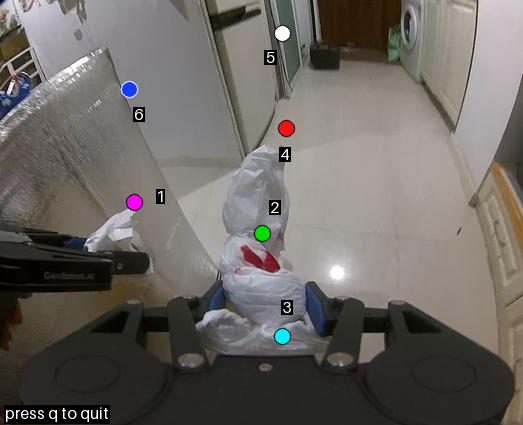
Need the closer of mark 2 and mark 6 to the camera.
Mark 2 is nearer the lens.
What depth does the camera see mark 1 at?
The depth is 42.7 centimeters.
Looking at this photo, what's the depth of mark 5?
132.2 centimeters from the camera.
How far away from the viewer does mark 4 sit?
It's 136.5 centimeters away.
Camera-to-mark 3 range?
That's 10.8 centimeters.
